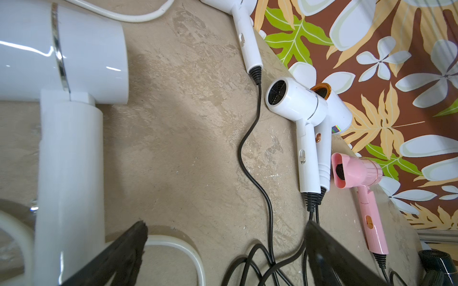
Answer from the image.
lateral delta fingertips to the white blow dryer located at (291,100)
Give it in cm. Spell it out.

eleven centimetres right

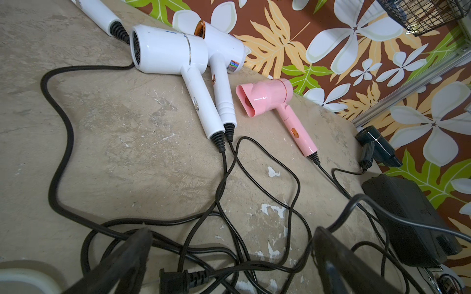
lateral delta fingertips to the plug located at (177,282)
Give it in cm. Spell it out.

five centimetres left

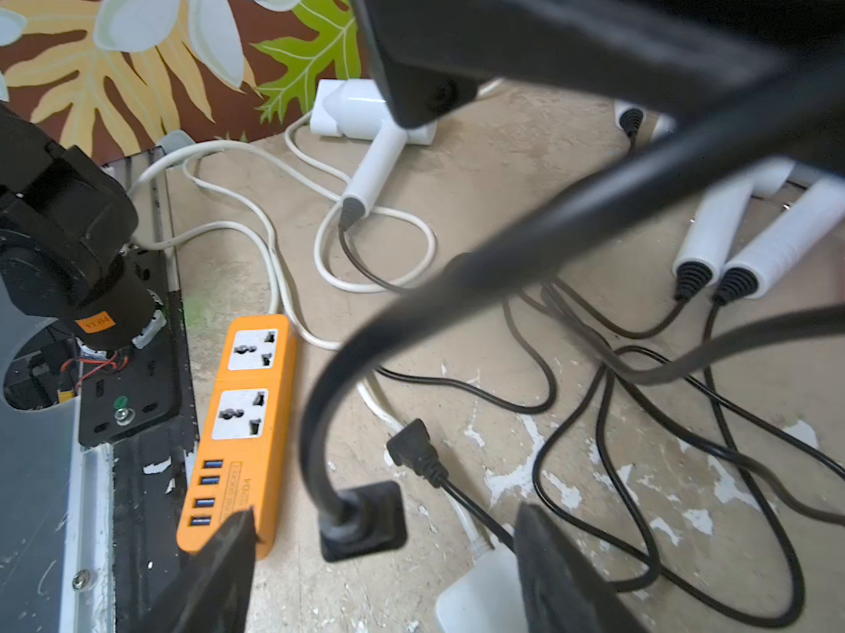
lateral delta fingertips to the orange power strip located at (237,471)
Give it in cm. Spell it out.

nine centimetres left

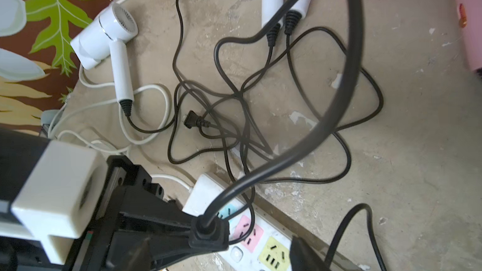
lateral delta fingertips to the long white power strip located at (260,257)
Give it in cm. Spell it out.

five centimetres right

